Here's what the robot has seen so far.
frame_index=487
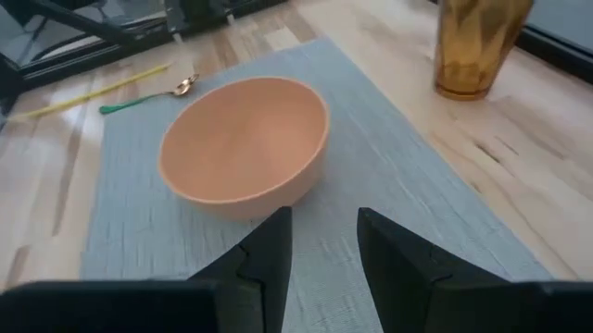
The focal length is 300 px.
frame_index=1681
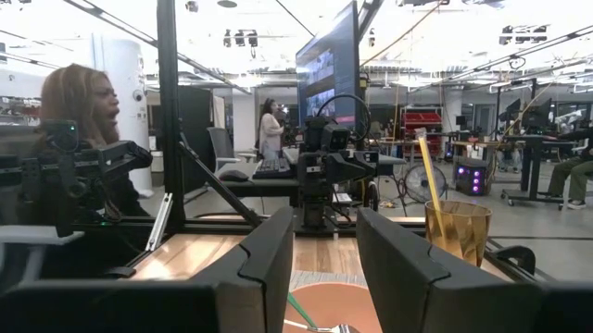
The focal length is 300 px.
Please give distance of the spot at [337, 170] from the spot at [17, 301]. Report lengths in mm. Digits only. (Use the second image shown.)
538
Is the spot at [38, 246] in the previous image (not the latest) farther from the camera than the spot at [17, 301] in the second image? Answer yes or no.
Yes.
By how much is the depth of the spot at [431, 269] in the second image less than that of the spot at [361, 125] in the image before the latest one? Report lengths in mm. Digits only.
253
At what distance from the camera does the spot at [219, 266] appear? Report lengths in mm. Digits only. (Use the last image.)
63
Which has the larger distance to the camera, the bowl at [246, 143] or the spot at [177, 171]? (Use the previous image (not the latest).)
bowl at [246, 143]
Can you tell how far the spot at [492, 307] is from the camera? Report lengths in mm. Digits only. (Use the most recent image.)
42
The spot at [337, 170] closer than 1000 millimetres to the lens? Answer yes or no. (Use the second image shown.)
Yes.
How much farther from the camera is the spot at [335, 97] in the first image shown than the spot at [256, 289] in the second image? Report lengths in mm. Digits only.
297
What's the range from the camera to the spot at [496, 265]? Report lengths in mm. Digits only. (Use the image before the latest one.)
207
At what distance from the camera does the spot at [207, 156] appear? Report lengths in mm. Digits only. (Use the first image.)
286
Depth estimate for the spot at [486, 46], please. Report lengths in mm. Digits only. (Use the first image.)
272
